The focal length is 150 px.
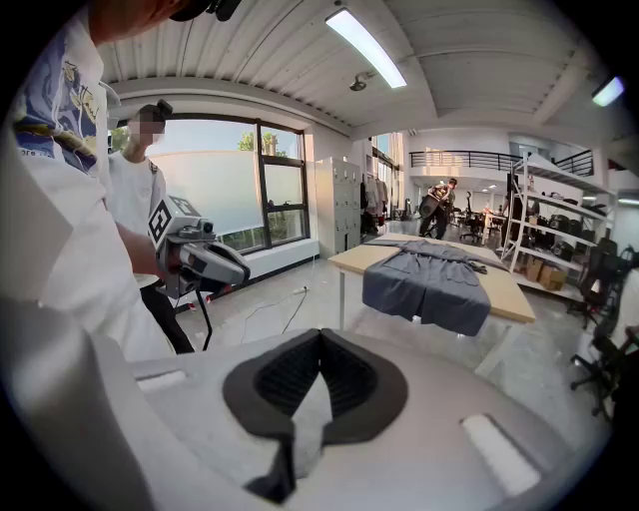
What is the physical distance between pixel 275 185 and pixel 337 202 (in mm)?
1129

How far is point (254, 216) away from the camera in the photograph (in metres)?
2.250

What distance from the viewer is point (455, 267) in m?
0.600

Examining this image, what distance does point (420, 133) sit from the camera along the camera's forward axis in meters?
5.387

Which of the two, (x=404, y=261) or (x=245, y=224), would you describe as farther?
(x=245, y=224)

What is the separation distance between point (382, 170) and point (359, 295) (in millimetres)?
5281

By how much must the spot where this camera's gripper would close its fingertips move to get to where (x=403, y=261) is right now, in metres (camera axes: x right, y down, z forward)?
(0.439, -0.016, 0.620)

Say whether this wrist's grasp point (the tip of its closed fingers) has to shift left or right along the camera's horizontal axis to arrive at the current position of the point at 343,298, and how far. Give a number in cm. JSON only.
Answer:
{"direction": "right", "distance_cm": 15.6}

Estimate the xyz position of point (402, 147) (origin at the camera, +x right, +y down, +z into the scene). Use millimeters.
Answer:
(3717, -4900, 5472)

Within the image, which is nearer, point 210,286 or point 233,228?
point 210,286

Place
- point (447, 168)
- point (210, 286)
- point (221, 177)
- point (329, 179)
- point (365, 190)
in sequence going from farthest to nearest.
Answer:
point (447, 168) → point (365, 190) → point (329, 179) → point (221, 177) → point (210, 286)

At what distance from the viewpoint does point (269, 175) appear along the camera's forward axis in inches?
89.36

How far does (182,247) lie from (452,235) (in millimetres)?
5119

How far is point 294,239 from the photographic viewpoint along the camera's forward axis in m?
2.919

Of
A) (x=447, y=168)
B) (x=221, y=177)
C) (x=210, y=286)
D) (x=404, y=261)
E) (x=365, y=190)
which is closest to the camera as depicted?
(x=210, y=286)

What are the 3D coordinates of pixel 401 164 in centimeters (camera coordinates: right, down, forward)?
(365.7, -411.1, 572.4)

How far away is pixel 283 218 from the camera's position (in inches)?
105.47

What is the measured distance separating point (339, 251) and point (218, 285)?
2651 millimetres

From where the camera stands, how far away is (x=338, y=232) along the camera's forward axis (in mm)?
2695

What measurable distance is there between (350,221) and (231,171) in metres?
2.244

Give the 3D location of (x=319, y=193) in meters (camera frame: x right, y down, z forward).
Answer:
(-0.037, -1.126, 2.623)

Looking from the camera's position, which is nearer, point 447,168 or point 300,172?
point 300,172

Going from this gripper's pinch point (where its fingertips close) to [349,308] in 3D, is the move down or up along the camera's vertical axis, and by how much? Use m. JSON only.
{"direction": "down", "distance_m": 0.519}

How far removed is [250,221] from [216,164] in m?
0.990

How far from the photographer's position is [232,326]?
1.297 meters

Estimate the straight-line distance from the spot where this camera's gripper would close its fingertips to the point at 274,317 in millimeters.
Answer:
1551

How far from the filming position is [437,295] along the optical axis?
47.4 centimetres
